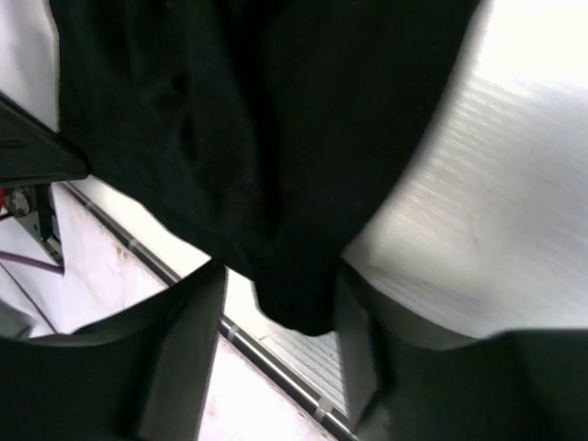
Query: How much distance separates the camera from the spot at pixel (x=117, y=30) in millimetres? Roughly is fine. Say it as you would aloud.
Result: One hundred sixty millimetres.
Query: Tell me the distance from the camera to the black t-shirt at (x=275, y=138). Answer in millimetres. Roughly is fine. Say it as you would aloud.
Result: One hundred thirty-four millimetres.
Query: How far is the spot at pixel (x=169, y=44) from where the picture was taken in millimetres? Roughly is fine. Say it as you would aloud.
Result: One hundred forty-two millimetres.
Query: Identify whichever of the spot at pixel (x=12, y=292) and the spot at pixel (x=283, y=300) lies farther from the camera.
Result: The spot at pixel (x=12, y=292).
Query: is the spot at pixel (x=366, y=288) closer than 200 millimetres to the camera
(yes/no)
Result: Yes.
